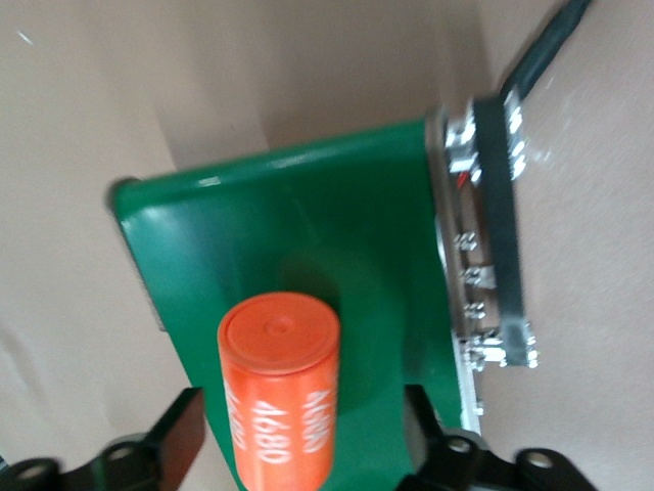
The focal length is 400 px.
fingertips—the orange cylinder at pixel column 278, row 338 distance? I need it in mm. 38
